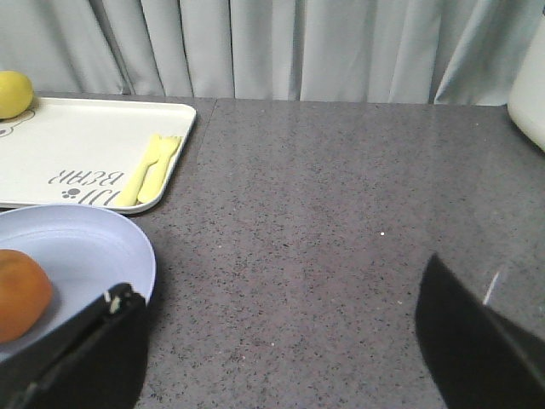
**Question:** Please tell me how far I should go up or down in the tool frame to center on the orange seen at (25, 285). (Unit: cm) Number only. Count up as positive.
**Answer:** -11.0

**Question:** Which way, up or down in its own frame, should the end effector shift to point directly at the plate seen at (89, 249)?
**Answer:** down

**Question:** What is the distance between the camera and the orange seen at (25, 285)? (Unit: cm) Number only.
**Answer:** 32.8

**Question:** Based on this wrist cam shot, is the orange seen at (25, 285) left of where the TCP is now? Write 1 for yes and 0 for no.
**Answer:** 1

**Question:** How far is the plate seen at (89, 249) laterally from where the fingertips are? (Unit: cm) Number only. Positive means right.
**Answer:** -18.3

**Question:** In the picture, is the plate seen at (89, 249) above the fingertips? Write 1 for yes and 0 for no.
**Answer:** 1

